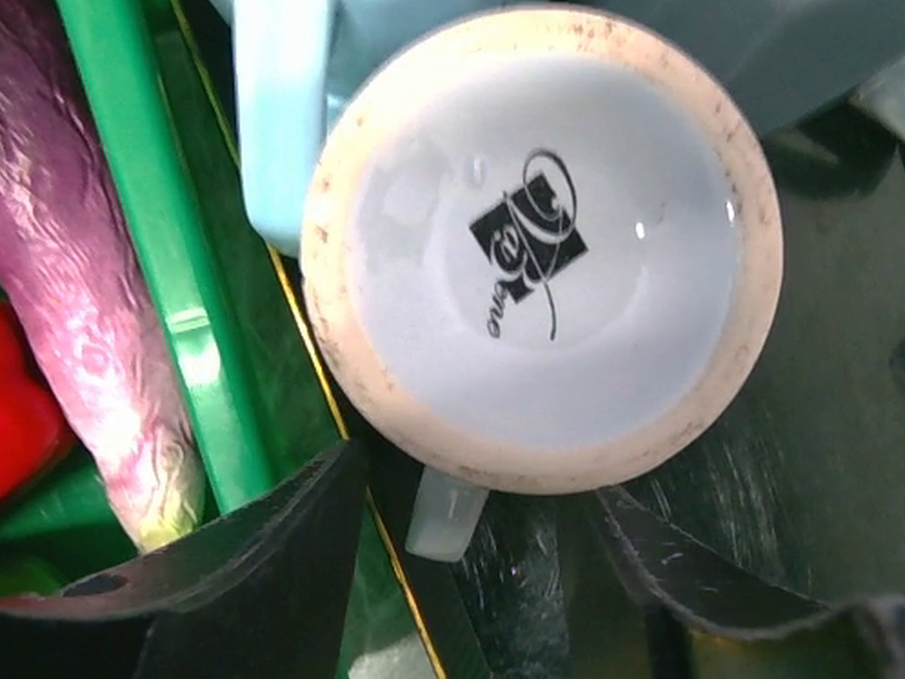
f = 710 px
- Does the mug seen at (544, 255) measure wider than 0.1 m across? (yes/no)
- no
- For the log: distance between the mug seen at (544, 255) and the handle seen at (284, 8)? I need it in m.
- roughly 0.053 m
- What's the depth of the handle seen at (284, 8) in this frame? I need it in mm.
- roughly 105 mm
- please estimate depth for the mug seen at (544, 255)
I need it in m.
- roughly 0.104 m
